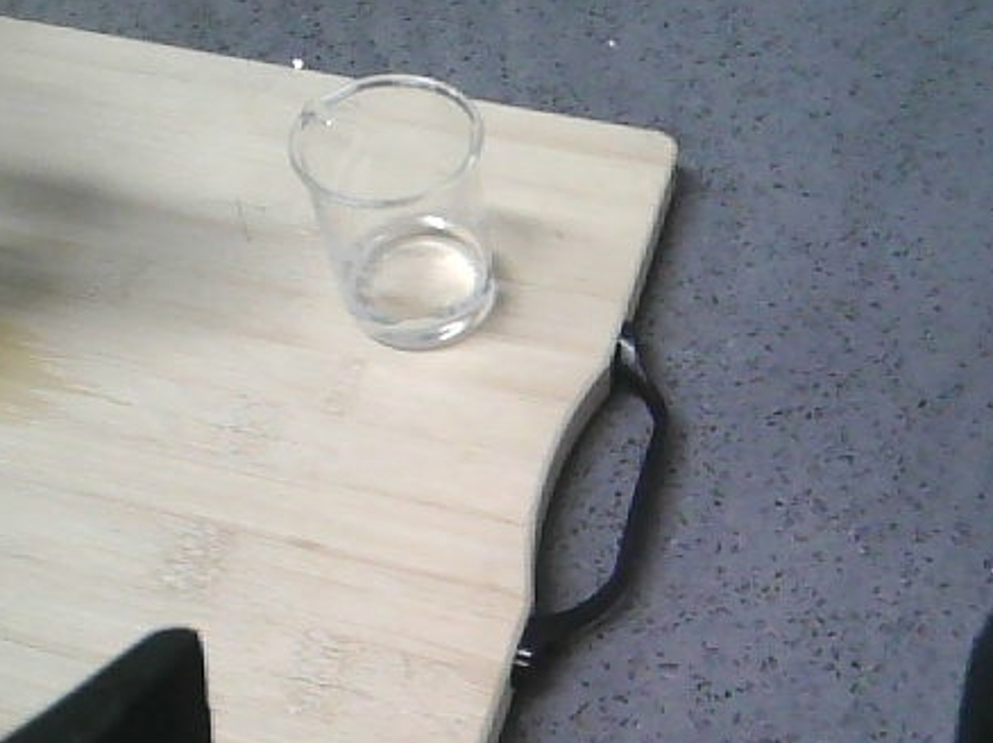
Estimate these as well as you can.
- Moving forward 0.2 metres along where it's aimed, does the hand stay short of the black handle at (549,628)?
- No.
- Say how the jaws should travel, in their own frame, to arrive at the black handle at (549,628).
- Shift 0.011 metres left, 0.077 metres down and 0.136 metres forward.
